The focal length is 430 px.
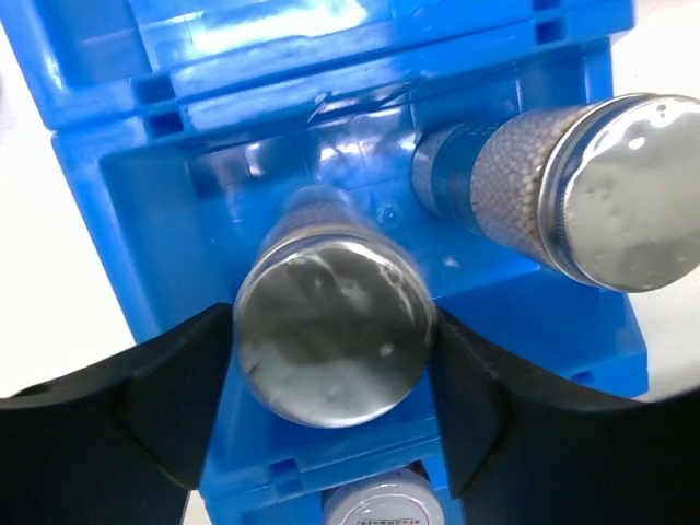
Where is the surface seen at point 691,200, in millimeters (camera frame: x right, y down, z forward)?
(102, -19, 124)

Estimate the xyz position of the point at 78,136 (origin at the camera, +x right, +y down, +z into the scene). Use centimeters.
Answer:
(-8.6, -4.2, 13.8)

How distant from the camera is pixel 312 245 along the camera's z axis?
0.386ft

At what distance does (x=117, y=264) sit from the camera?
15.0cm

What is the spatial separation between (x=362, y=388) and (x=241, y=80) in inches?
4.15

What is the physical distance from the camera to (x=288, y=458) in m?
0.180

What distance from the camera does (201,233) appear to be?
24.2 centimetres

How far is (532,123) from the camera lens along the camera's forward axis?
0.151 m

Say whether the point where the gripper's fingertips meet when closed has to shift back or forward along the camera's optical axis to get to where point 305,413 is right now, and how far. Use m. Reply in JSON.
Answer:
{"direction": "back", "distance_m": 0.021}

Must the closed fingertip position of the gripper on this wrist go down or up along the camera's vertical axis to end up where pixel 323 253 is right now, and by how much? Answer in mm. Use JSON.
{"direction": "up", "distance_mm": 20}

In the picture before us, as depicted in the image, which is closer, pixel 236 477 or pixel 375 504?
pixel 236 477

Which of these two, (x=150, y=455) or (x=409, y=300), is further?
(x=409, y=300)

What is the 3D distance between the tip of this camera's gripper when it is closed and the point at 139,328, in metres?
0.069

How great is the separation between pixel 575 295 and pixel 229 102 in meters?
0.214

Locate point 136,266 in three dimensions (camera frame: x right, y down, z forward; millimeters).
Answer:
(-73, 0, 152)

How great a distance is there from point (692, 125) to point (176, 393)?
0.154m

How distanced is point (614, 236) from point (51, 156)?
0.894 ft

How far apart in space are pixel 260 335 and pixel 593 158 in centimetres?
10.5

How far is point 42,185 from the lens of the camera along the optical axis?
0.241 metres

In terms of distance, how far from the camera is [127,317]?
15.5 cm

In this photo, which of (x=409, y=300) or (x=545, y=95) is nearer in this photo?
(x=409, y=300)

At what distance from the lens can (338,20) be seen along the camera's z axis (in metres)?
0.236

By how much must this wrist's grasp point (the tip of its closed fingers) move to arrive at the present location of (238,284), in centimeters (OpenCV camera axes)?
(-5.8, -0.5, 11.7)

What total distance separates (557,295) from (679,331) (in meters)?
0.150

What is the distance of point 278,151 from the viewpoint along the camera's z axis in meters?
0.250

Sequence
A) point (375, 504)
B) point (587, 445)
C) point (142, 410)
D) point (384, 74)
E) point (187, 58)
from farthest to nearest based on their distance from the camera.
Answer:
point (187, 58), point (375, 504), point (384, 74), point (142, 410), point (587, 445)

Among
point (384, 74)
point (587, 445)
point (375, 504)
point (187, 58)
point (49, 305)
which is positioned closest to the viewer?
point (587, 445)
